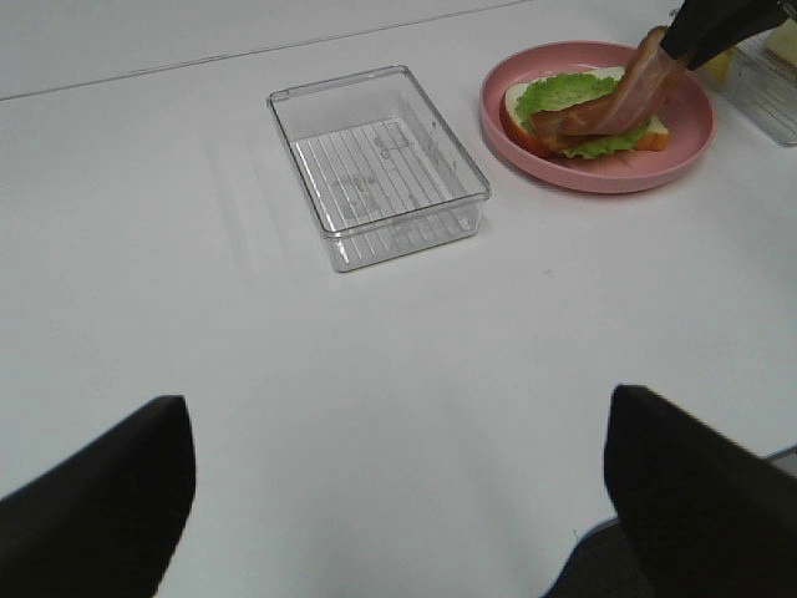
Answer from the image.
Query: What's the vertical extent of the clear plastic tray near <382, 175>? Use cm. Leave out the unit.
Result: 4.6
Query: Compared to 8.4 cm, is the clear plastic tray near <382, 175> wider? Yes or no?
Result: Yes.
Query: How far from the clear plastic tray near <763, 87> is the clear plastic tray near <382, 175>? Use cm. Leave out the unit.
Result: 35.8
